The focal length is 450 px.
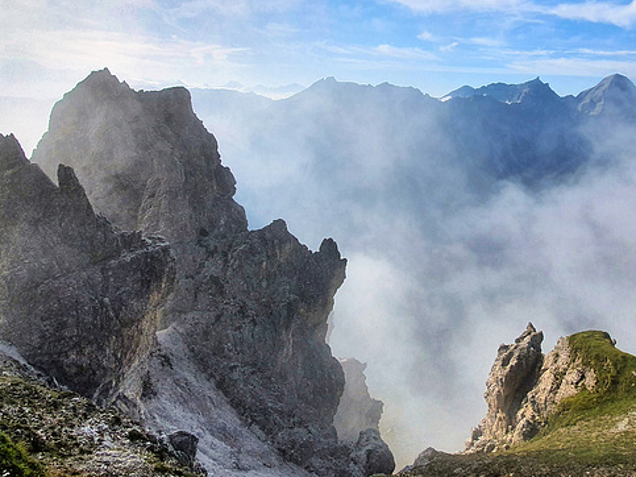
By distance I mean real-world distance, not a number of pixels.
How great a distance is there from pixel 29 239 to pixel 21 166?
41.0ft

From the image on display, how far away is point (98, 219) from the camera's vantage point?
81462 millimetres

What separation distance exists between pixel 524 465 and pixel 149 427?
58.0m

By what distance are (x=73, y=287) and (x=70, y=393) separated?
22303 millimetres

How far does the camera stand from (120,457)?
40903 mm

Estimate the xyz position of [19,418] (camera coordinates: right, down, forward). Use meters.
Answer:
(-25.68, 15.47, 41.33)

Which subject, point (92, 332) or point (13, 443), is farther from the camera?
point (92, 332)

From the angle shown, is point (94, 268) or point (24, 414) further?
point (94, 268)

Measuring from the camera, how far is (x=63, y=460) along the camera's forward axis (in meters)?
37.0

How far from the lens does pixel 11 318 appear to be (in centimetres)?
6517

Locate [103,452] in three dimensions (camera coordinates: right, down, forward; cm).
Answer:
(-1837, 1841, 4089)

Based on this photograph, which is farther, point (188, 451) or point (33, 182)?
point (33, 182)

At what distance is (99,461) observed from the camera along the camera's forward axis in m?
38.4

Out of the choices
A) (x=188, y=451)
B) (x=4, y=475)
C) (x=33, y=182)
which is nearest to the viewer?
(x=4, y=475)

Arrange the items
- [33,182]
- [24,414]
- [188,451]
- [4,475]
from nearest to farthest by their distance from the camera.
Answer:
[4,475] < [24,414] < [188,451] < [33,182]

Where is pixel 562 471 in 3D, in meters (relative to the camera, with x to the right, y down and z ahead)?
(30.33, 28.63, 54.79)

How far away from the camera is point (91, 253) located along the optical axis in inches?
3080

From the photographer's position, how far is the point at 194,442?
65662 millimetres

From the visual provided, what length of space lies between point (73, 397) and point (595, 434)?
76690 mm

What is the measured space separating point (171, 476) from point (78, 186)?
185ft

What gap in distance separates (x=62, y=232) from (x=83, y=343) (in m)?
18.9

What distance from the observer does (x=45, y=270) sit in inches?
2798

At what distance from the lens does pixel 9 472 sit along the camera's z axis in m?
30.1
